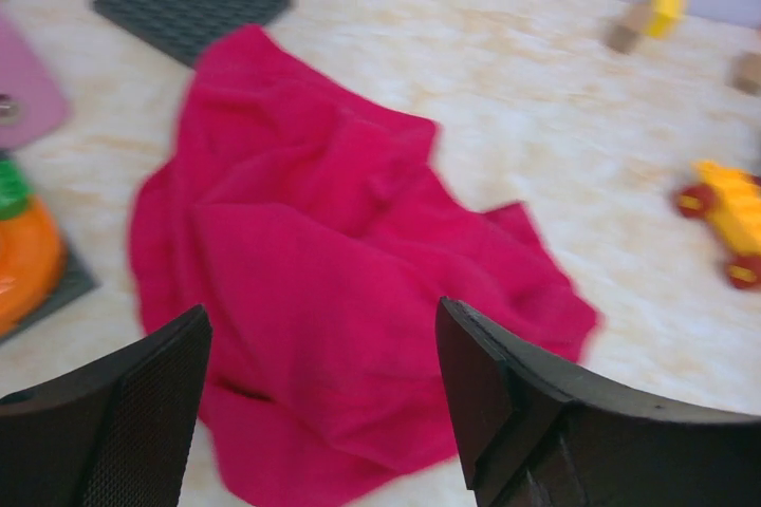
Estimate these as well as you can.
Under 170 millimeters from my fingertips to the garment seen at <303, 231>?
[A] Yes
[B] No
[A]
